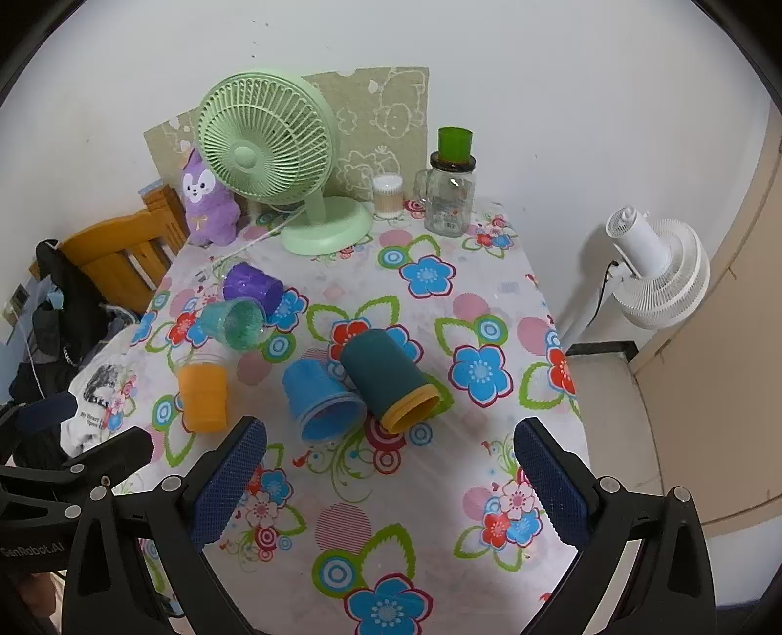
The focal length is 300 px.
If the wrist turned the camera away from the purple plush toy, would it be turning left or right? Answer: right
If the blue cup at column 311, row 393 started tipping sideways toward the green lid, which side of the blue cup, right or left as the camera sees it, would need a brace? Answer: right
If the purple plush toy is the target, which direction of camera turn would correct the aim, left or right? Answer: left
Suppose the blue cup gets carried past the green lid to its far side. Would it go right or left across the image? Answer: right
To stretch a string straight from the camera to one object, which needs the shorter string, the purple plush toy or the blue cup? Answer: the blue cup
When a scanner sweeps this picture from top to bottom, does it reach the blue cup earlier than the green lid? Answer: no
